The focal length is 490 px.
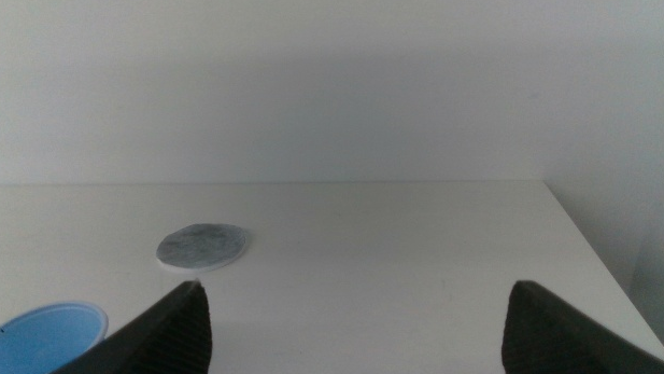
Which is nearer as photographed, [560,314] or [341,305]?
[560,314]

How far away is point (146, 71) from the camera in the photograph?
60.6 cm

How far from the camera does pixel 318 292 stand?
43.8 centimetres

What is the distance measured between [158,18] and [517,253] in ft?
1.575

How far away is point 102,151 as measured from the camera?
65.8 centimetres

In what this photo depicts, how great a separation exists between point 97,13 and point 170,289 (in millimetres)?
352

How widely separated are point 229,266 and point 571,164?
45.4cm

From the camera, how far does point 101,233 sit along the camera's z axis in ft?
1.840

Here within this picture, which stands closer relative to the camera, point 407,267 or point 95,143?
point 407,267

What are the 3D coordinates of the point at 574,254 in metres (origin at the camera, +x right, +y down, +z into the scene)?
(0.238, 0.067, 0.483)

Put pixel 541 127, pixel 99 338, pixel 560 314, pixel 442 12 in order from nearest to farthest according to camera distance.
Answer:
1. pixel 560 314
2. pixel 99 338
3. pixel 442 12
4. pixel 541 127

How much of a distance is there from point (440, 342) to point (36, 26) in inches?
23.03

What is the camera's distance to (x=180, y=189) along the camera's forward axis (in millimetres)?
669

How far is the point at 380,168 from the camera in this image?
654 millimetres

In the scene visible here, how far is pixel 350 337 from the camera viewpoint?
38.3cm

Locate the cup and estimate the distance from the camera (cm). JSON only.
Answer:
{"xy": [47, 337], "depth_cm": 31.9}

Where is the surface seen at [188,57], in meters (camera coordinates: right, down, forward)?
(-0.175, -0.158, 0.596)

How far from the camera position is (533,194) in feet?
2.013
